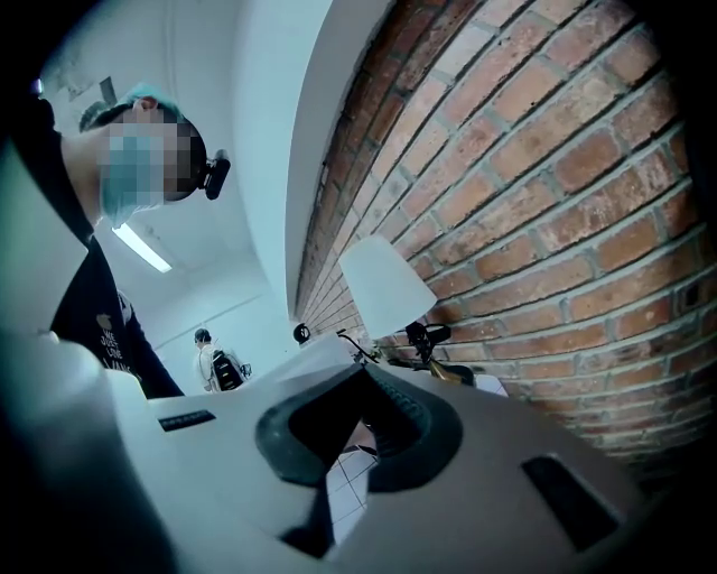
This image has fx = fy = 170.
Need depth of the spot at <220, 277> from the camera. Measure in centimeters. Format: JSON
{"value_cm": 269.6}
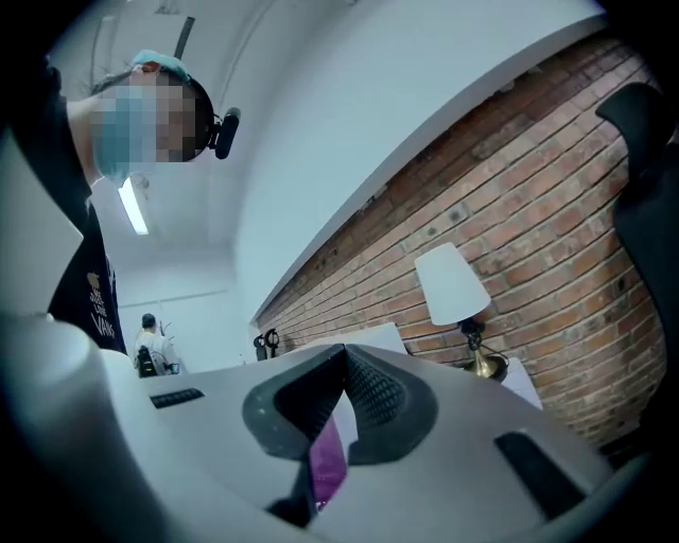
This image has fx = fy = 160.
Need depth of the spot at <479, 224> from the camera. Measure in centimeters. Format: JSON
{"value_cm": 37.2}
